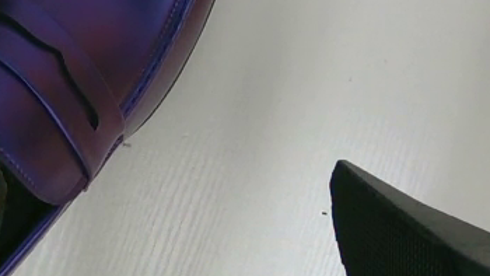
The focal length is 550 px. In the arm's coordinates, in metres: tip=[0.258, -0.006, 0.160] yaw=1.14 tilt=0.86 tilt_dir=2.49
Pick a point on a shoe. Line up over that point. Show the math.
Shoe: pixel (69, 51)
Where the gripper would land: (115, 140)
Error right in the picture ≈ -0.020 m
Error up in the picture ≈ 0.037 m
Picture right, in the arm's axes = (cos(yaw), sin(yaw)) = (cos(1.14), sin(1.14)) = (0.418, 0.909)
Picture up, in the arm's axes = (-sin(yaw), cos(yaw)) = (-0.909, 0.418)
Move = error right × picture right + error up × picture up = -0.020 × (0.418, 0.909) + 0.037 × (-0.909, 0.418) = (-0.042, -0.003) m
Goal = tip + move = (0.258, -0.006) + (-0.042, -0.003) = (0.216, -0.009) m
Length of the move = √((-0.042)² + (-0.003)²) = 0.042 m
Already lined up (within 0.02 m)? 0.042 ≥ 0.02, so no
